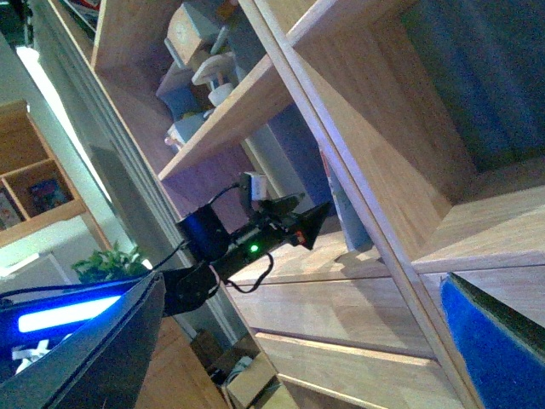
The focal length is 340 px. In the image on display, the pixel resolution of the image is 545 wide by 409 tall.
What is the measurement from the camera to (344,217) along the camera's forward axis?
1.866 ft

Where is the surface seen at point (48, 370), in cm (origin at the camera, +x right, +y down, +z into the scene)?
(-4.2, 3.0, 6.2)

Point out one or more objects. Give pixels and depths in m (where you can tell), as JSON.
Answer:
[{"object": "plant", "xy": [107, 259]}, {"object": "shelf", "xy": [383, 111], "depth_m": 0.500}, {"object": "box", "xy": [247, 380]}]

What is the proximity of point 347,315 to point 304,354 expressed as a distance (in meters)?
0.24

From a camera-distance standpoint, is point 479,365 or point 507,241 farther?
point 507,241

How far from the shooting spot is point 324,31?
43.0 centimetres

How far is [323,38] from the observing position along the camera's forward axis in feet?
1.50

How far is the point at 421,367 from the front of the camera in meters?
0.54

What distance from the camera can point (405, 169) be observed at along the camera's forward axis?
0.50 meters

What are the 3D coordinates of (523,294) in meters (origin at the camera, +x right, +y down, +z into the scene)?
(0.279, 0.096, 0.373)

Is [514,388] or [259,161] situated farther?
[259,161]

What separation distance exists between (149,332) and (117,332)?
1.6cm

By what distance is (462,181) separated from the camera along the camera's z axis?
59.6cm

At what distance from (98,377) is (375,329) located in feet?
1.91

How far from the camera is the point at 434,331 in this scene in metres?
0.49

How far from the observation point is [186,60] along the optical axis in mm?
662

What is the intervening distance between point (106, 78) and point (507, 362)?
1.00 meters
